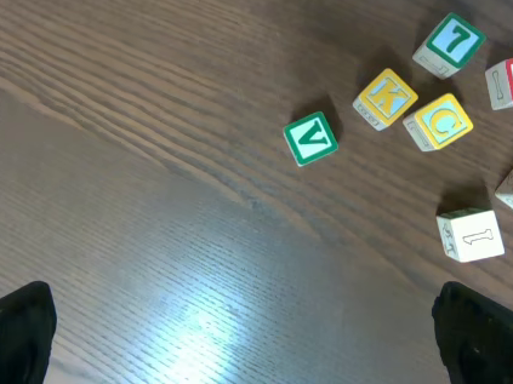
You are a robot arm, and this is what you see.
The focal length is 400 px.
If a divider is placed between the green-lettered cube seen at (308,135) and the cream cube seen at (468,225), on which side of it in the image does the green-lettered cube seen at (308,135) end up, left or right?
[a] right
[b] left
b
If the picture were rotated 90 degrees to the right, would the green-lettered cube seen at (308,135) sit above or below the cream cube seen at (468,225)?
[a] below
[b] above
b
